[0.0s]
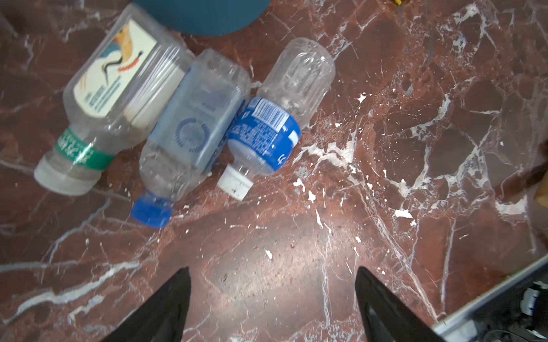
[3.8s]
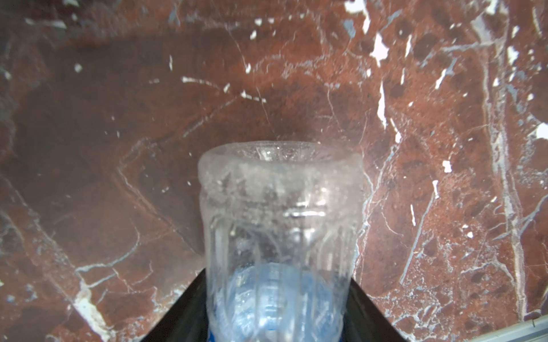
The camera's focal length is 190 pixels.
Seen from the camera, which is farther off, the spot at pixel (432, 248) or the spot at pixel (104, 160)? spot at pixel (432, 248)
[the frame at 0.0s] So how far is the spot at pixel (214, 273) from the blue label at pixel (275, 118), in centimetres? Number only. 17.4
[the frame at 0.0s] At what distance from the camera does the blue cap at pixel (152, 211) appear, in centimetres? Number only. 17.2
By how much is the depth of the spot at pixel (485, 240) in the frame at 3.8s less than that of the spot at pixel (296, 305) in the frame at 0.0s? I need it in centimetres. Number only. 9.4
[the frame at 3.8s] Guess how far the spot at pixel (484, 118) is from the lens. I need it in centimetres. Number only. 11.8
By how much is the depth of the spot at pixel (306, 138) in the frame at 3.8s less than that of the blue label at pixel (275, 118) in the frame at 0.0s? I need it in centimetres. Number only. 6.2
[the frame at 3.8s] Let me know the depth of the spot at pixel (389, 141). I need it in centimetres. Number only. 11.5
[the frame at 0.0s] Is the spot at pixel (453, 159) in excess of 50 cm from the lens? No
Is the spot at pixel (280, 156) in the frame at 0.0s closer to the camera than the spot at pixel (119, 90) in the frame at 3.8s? No
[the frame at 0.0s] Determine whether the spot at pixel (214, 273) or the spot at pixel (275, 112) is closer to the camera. spot at pixel (275, 112)
